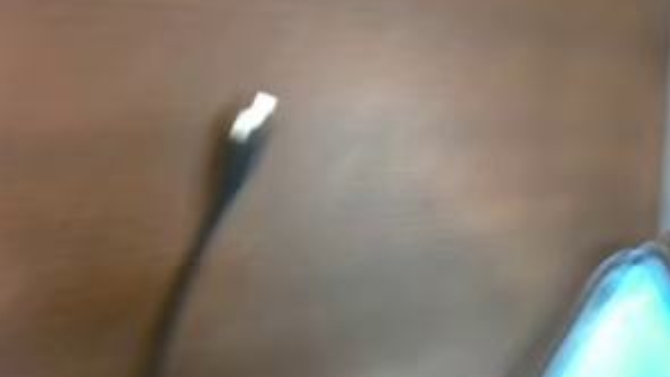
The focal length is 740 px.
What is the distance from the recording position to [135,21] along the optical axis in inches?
10.37

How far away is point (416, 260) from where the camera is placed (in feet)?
1.15

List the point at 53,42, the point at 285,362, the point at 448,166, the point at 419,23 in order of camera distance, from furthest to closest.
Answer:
the point at 448,166 → the point at 419,23 → the point at 285,362 → the point at 53,42

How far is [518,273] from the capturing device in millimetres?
398

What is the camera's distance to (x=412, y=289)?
0.35 metres

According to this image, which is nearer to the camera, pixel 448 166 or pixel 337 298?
pixel 337 298

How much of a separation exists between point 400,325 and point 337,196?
0.248 ft

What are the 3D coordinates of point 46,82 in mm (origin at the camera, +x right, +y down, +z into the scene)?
(-85, -31, 249)

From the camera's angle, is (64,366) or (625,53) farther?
(625,53)

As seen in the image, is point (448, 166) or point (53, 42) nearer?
point (53, 42)

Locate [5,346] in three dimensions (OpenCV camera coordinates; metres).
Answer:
(-0.100, 0.050, 0.251)

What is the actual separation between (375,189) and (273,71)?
70mm

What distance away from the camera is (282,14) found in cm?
29.4

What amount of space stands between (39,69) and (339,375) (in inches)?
6.70

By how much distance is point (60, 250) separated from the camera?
0.844ft

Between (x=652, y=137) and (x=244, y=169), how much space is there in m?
0.30

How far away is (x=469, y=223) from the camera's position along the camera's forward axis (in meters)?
0.37

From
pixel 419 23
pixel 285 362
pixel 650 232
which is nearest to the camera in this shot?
pixel 285 362

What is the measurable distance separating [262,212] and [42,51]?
3.66 inches

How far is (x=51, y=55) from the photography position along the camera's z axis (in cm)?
25.0

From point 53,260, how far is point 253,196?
7.3 cm

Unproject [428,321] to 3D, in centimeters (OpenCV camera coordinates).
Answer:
(4.6, 6.6, 36.1)

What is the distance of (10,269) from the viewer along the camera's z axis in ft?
0.82
